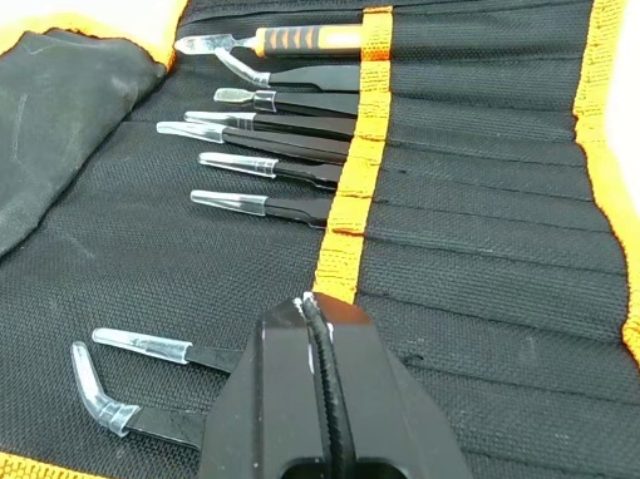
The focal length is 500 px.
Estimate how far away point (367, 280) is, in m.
0.117
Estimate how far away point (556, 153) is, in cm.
14.9
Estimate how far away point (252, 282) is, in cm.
12.3
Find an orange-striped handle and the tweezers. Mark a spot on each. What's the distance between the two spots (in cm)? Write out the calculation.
Orange-striped handle: pixel (309, 40), depth ≈ 18.0 cm
Tweezers: pixel (300, 147), depth ≈ 15.6 cm
Difference across the image ≈ 4.6 cm
Depth difference = 18.0 − 15.6 = 2.4 cm
Total distance = √(difference across the image² + depth difference²) = √(4.6² + 2.4²) = 5.2 cm
